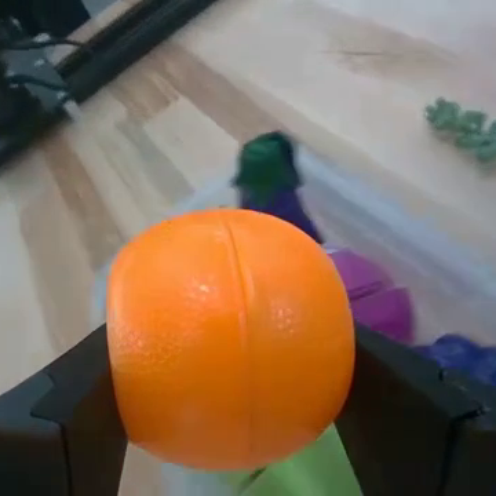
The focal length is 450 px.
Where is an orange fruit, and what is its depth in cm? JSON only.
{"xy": [232, 338], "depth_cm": 7.1}
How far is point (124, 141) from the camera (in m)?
0.375
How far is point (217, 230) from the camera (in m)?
0.083
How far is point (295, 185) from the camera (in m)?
0.194
